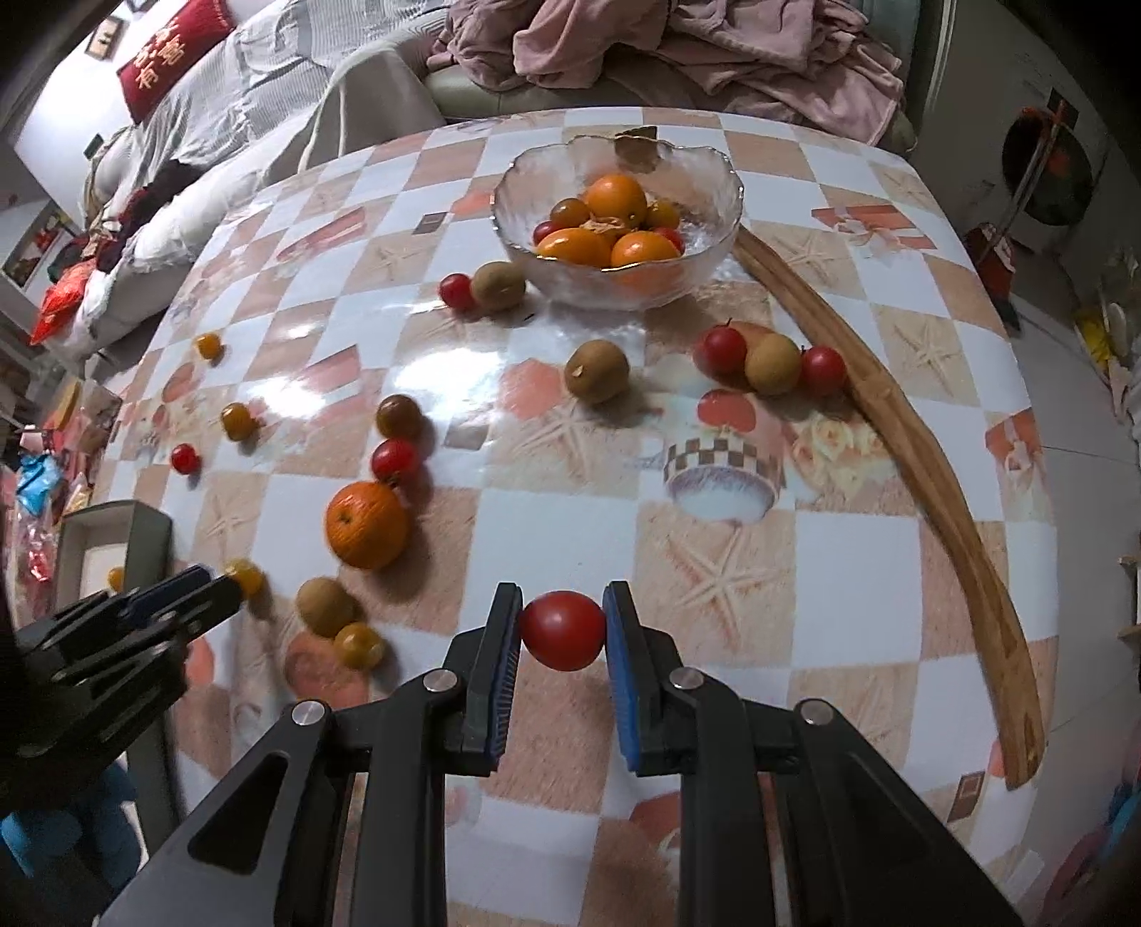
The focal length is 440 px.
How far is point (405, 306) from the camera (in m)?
0.230
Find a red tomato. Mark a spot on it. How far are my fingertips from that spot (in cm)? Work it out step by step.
Where the fingertips would meet: at (563, 607), depth ≈ 12.9 cm
Red tomato: at (563, 630), depth ≈ 10.2 cm
Forward = object depth - fingertip depth = 10.2 - 12.9 = -2.7 cm
Right of the fingertips ≈ 0.0 cm
Down from the fingertips ≈ -0.2 cm
Straight-line distance = √(forward² + right² + down²) = √((-2.7)² + 0.0² + (-0.2)²) = 2.7 cm
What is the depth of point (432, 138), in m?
0.301
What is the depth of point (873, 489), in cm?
15.5
